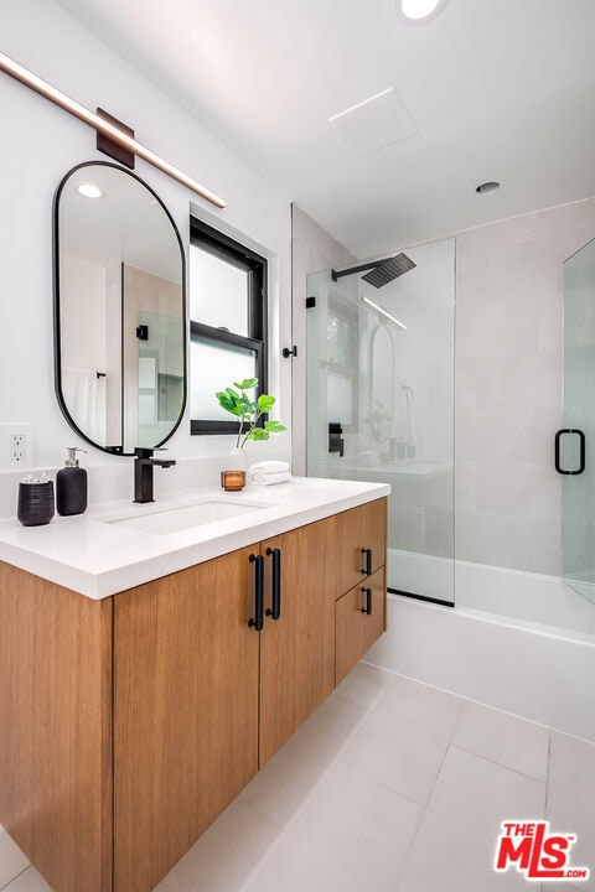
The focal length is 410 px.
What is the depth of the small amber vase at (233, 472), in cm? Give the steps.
Opposite edges: (236, 446), (236, 492)
Real size ≈ 18.6 cm
Size in pixels = 492 - 446 = 46 px
Depth = focal length * real size / size in pixels = 410 * 18.6 / 46 = 165.8 cm
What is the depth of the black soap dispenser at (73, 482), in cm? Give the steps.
Opposite edges: (71, 447), (71, 516)
Real size ≈ 18.8 cm
Size in pixels = 516 - 447 = 69 px
Depth = focal length * real size / size in pixels = 410 * 18.8 / 69 = 111.7 cm
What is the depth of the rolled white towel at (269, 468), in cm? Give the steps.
Opposite edges: (249, 468), (289, 466)
Real size ≈ 17.4 cm
Size in pixels = sqrt((289 - 249)^2 + (468 - 466)^2) = 40 px
Depth = focal length * real size / size in pixels = 410 * 17.4 / 40 = 178.3 cm
